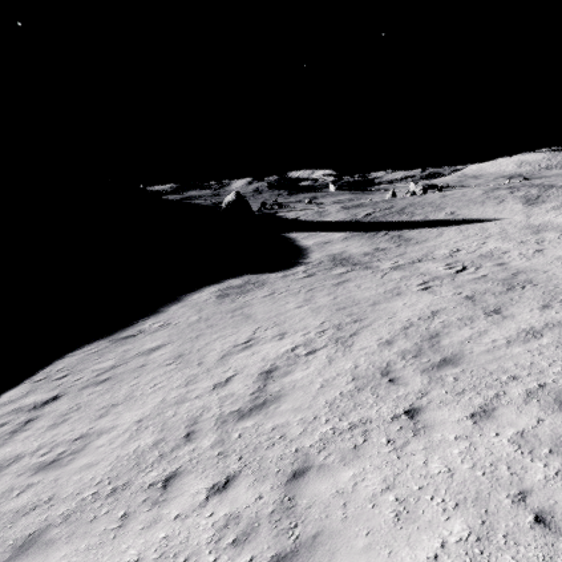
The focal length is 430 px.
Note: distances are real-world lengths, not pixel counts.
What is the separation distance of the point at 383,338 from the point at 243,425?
4.70 metres

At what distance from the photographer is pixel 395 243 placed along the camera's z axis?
103 ft

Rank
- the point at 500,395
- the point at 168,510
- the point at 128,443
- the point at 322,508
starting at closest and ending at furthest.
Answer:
the point at 322,508
the point at 168,510
the point at 500,395
the point at 128,443

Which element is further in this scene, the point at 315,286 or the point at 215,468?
the point at 315,286

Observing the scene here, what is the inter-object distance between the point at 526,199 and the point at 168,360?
35439 mm

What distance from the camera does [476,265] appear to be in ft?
61.6

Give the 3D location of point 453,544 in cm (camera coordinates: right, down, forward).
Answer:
(180, 275, 422)

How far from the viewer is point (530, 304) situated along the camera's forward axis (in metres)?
11.4

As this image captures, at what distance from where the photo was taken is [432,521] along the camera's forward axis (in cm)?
459

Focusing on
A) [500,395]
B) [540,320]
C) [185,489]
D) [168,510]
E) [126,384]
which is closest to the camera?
[168,510]

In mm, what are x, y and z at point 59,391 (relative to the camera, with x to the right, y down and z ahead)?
(-6489, 3241, 11918)

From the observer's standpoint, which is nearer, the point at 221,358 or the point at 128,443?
the point at 128,443

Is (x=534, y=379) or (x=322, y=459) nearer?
(x=322, y=459)

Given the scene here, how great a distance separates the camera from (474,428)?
6.17m

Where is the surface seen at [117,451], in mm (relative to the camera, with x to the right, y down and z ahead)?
(-3240, 3375, 7990)

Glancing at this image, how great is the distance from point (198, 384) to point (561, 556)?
8.15 metres

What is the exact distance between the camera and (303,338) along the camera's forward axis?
40.3 feet

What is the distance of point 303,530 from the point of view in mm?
4906

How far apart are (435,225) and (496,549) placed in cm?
3391

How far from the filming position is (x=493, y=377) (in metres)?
7.65

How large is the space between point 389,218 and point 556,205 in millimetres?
13746

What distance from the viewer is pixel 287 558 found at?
4.54 metres

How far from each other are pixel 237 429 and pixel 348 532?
11.5ft
